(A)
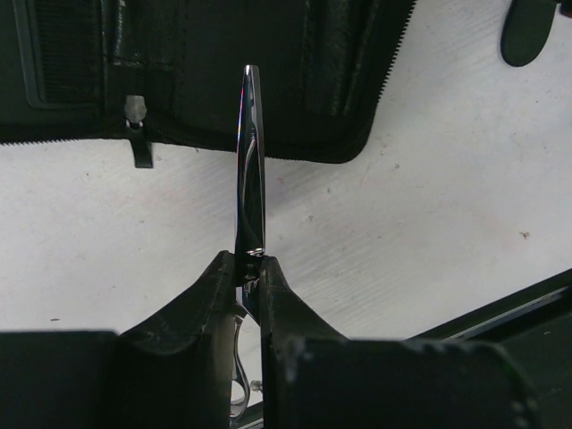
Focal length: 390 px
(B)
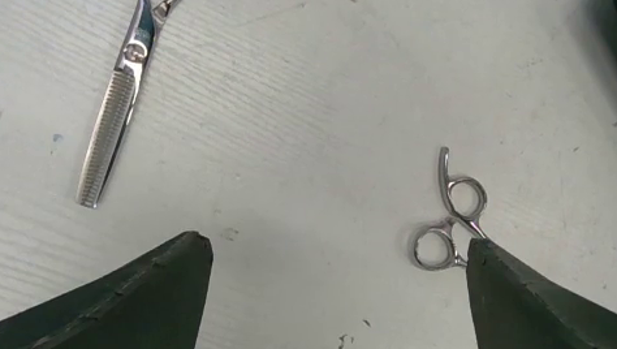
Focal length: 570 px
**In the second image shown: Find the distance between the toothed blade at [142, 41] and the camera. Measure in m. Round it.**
The toothed blade at [142, 41] appears at a camera distance of 0.26 m.

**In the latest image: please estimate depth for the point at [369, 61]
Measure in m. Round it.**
The distance between the lens and the point at [369, 61] is 0.29 m.

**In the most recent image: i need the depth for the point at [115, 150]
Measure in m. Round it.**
The point at [115, 150] lies at roughly 0.26 m from the camera.

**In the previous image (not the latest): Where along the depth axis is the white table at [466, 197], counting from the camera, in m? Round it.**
The photo places the white table at [466, 197] at a depth of 0.21 m.

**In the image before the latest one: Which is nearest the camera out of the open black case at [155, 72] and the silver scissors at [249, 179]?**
Between the open black case at [155, 72] and the silver scissors at [249, 179], the one closer to the camera is the silver scissors.

